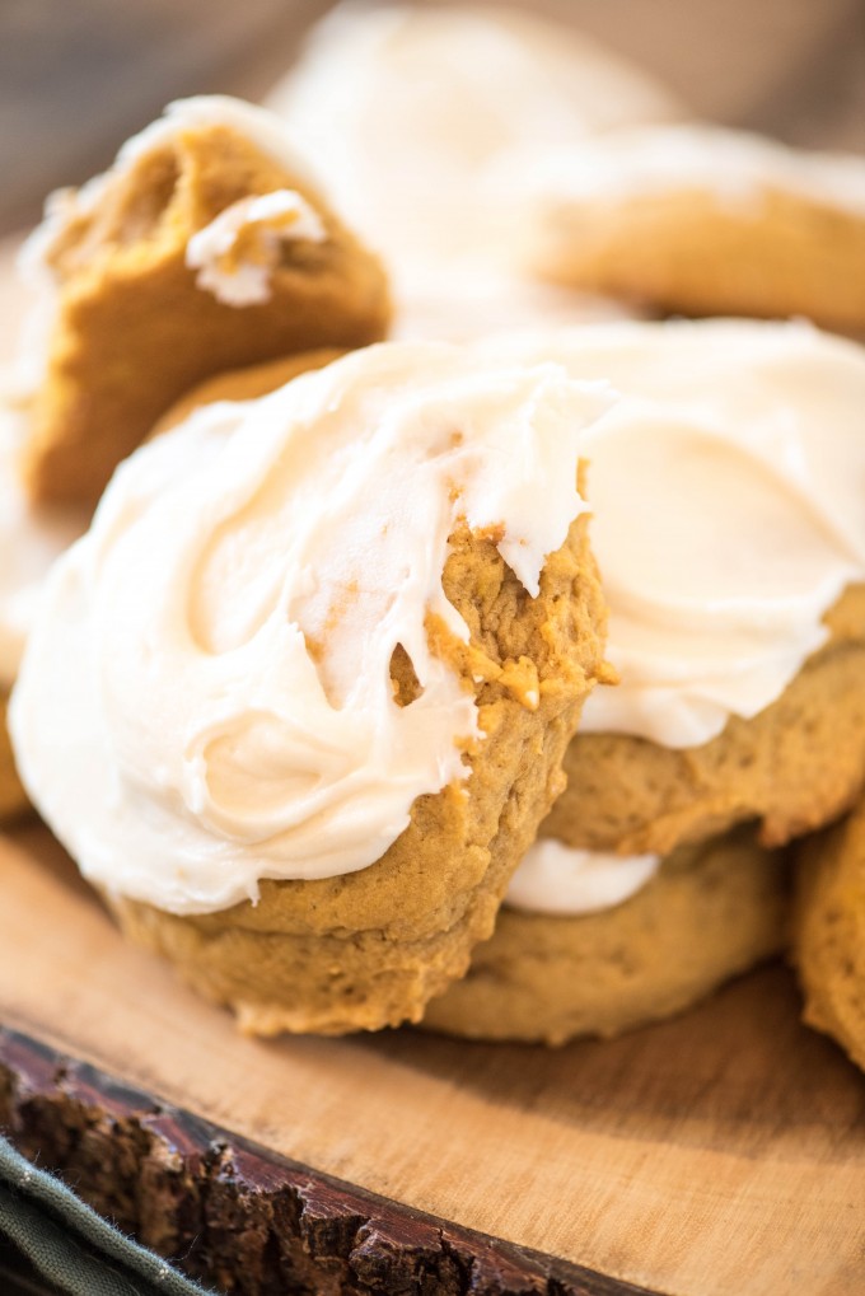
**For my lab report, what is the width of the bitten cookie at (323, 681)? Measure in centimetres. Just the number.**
6.2

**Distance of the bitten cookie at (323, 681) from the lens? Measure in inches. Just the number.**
6.9

